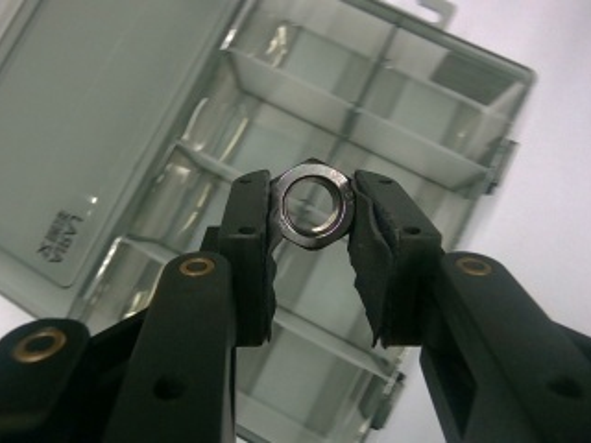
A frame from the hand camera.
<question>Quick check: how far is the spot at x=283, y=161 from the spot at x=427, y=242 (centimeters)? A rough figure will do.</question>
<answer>They're about 15 centimeters apart.</answer>
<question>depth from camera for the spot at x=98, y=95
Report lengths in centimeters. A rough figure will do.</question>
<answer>21 centimeters.</answer>
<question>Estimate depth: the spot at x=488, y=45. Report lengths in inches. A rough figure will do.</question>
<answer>It's about 9 inches away.</answer>
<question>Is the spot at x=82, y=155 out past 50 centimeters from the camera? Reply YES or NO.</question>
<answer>NO</answer>
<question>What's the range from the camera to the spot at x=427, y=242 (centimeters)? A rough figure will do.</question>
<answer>8 centimeters or so.</answer>
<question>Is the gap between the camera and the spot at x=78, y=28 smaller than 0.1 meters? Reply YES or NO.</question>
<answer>NO</answer>
